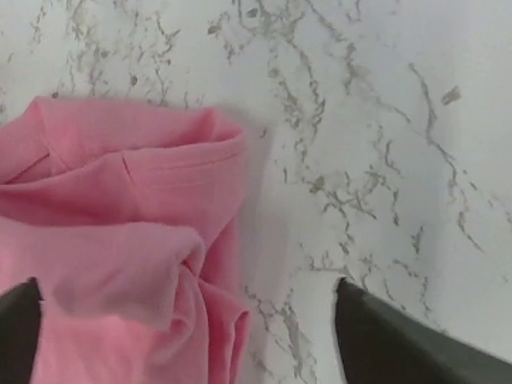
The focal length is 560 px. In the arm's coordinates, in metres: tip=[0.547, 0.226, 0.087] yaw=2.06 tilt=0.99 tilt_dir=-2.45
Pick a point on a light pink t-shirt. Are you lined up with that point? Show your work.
Light pink t-shirt: at (101, 199)
Where the gripper would land, going straight down: (220, 293)
Gap right in the image ≈ -0.047 m
Gap up in the image ≈ 0.035 m
Image right, in the arm's axes = (cos(yaw), sin(yaw)) = (cos(2.06), sin(2.06)) = (-0.470, 0.883)
Image up, in the arm's axes = (-sin(yaw), cos(yaw)) = (-0.883, -0.470)
Move = gap right · image right + gap up · image up = -0.047 · (-0.470, 0.883) + 0.035 · (-0.883, -0.470) = (-0.009, -0.058) m
Goal = tip + move = (0.547, 0.226) + (-0.009, -0.058) = (0.538, 0.168) m
Distance to move = √((-0.009)² + (-0.058)²) = 0.059 m
Lined up (within 0.02 m)? 0.059 ≥ 0.02, so no
